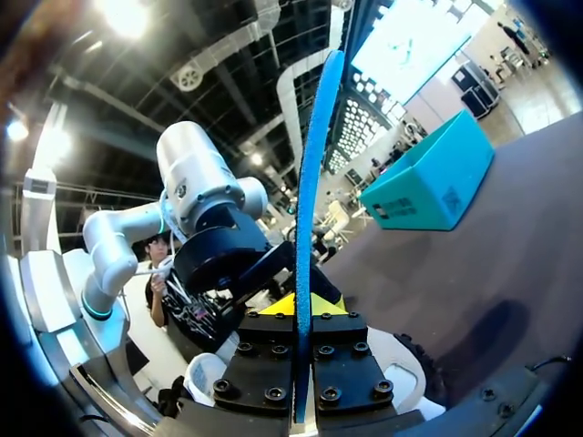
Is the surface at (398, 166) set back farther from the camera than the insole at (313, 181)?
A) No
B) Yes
B
